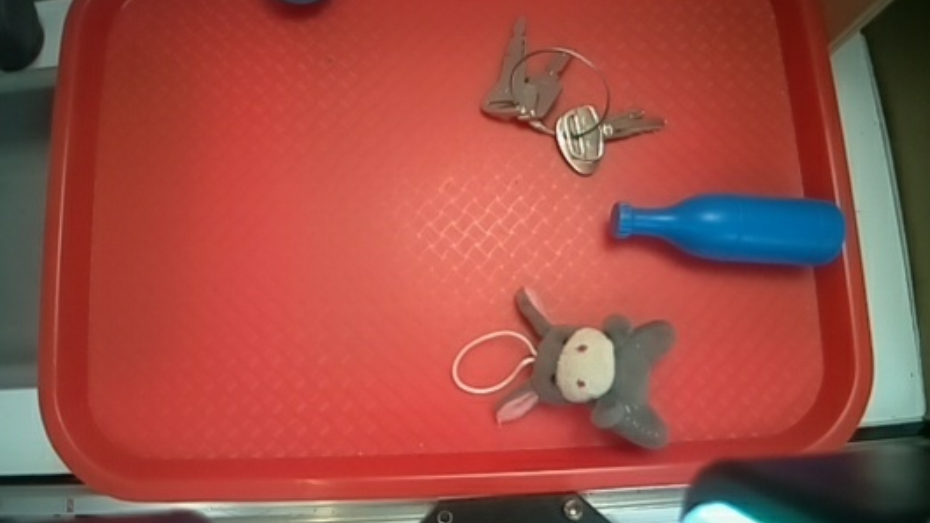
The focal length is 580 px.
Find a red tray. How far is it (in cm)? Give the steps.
Pixel: (460, 464)
Opposite edges: (46, 223), (849, 188)
Size in the image = √((849 − 46)² + (223 − 188)²) = 804 px
Actual size ≈ 42.1 cm
Depth = focal length × actual size / size in the image = 580 × 42.1 / 804 = 30.4 cm
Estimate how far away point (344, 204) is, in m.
0.304
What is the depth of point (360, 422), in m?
0.294
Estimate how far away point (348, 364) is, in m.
0.296
